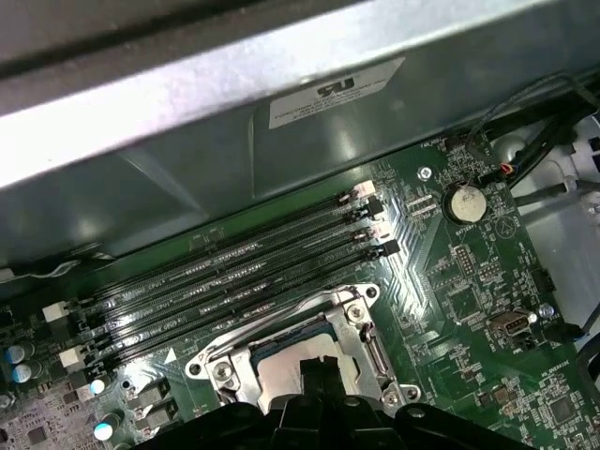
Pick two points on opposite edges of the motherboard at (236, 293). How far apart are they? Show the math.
Actual size ~ 26.7 cm
Edges: (31, 293), (553, 293)
Size in the image = 553 - 31 = 522 px
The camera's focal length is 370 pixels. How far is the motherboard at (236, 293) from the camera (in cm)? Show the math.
Distance from the camera = focal length * actual size / size in the image = 370 * 26.7 / 522 = 18.9 cm
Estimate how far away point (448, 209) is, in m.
0.20
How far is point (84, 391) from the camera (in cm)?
16.9
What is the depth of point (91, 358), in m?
0.16
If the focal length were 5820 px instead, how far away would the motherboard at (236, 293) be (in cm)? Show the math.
Distance from the camera = focal length * actual size / size in the image = 5820 * 26.7 / 522 = 297.7 cm
